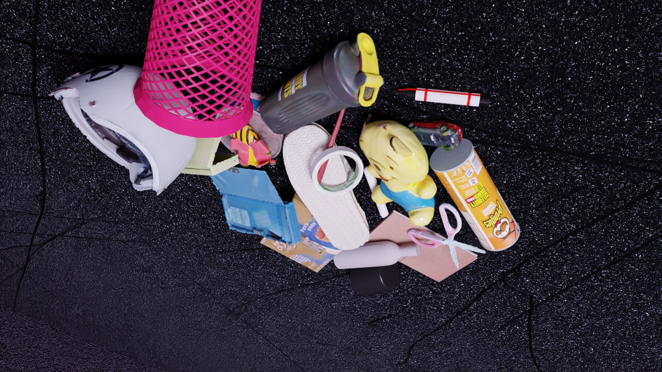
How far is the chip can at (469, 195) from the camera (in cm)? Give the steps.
Edges: (440, 147), (500, 250)
True size across the line of sight ≈ 20.8 cm
Size in the image = √((500 − 440)² + (250 − 147)²) = 119 px
Focal length ≈ 470 px
Distance from the camera = focal length × true size ÷ size in the image = 470 × 20.8 ÷ 119 = 82.2 cm
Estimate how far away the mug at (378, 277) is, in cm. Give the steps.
Edges: (351, 283), (401, 277)
True size across the line of sight ≈ 11.8 cm
Size in the image = √((401 − 351)² + (283 − 277)²) = 50 px
Distance from the camera = focal length × true size ÷ size in the image = 470 × 11.8 ÷ 50 = 110.9 cm
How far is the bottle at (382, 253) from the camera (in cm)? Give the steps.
Edges: (333, 258), (419, 250)
True size across the line of sight ≈ 18.9 cm
Size in the image = √((419 − 333)² + (258 − 250)²) = 86 px
Distance from the camera = focal length × true size ÷ size in the image = 470 × 18.9 ÷ 86 = 103.3 cm
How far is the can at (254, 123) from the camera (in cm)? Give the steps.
Edges: (263, 96), (228, 149)
True size across the line of sight ≈ 11.6 cm
Size in the image = √((263 − 228)² + (149 − 96)²) = 64 px
Distance from the camera = focal length × true size ÷ size in the image = 470 × 11.6 ÷ 64 = 85.2 cm
